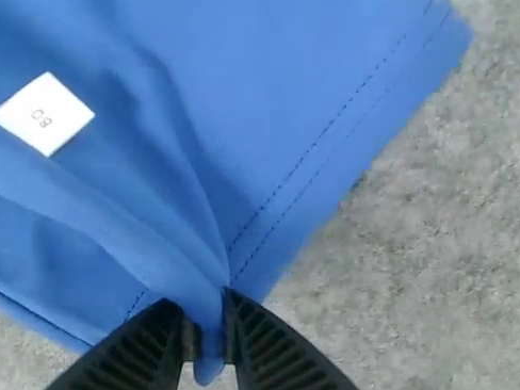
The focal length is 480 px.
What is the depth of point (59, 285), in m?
0.15
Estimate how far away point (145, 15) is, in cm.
13.4
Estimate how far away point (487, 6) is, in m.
0.15
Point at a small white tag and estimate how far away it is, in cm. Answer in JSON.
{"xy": [42, 114], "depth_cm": 13.3}
